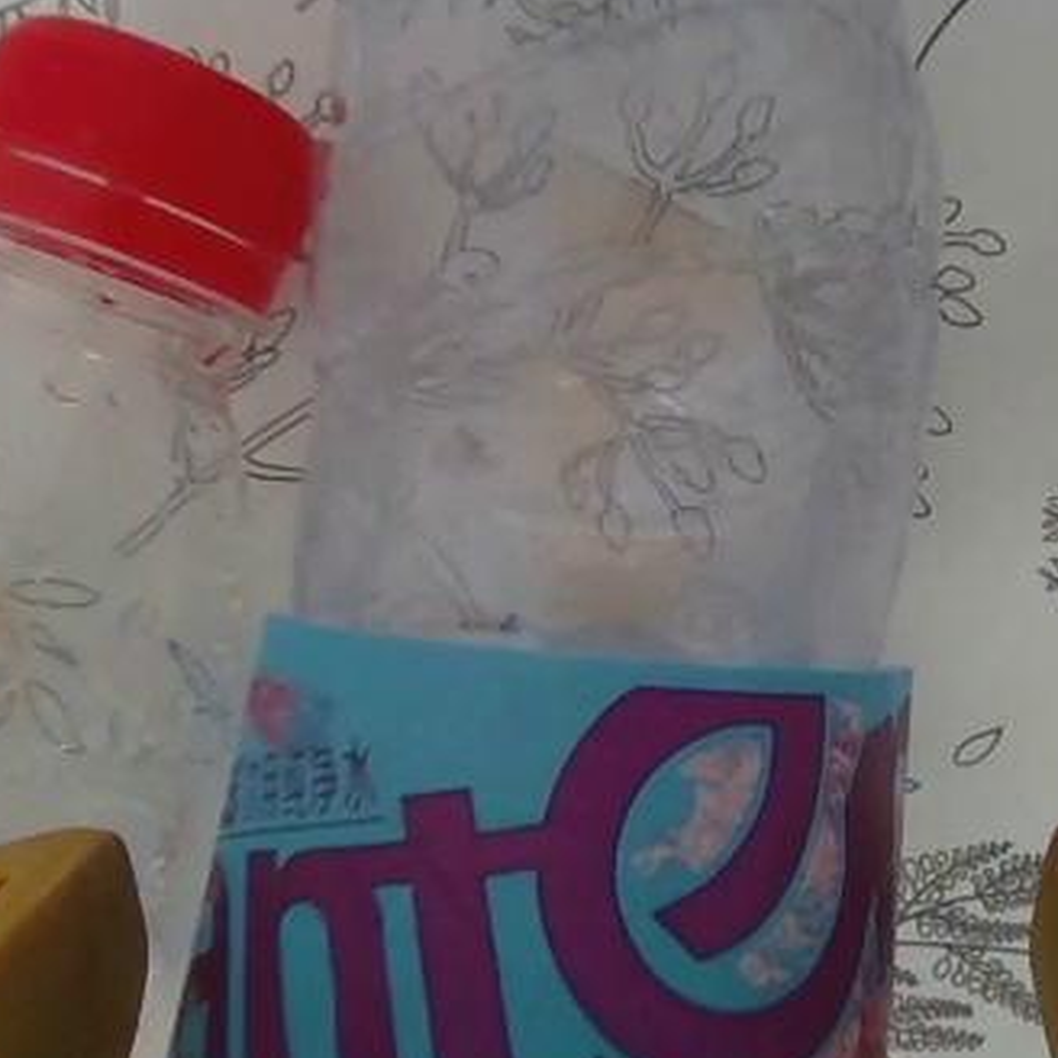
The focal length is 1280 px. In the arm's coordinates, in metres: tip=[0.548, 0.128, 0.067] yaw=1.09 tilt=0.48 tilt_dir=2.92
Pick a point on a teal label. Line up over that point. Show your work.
Teal label: pixel (546, 940)
Where the gripper would land: (588, 892)
Error right in the image ≈ 0.002 m
Error up in the image ≈ 0.008 m (measured parallel to the ground, though from here the point appears below the landing spot)
Image right, in the arm's axes = (cos(yaw), sin(yaw)) = (cos(1.09), sin(1.09)) = (0.462, 0.887)
Image up, in the arm's axes = (-sin(yaw), cos(yaw)) = (-0.887, 0.462)
Move = error right × image right + error up × image up = 0.002 × (0.462, 0.887) + 0.008 × (-0.887, 0.462) = (-0.006, 0.005) m
New position = tip + move = (0.548, 0.128) + (-0.006, 0.005) = (0.542, 0.133) m
Length of the move = √((-0.006)² + 0.005²) = 0.008 m
Lined up before the move (within 0.02 m)? 0.008 < 0.02, so yes
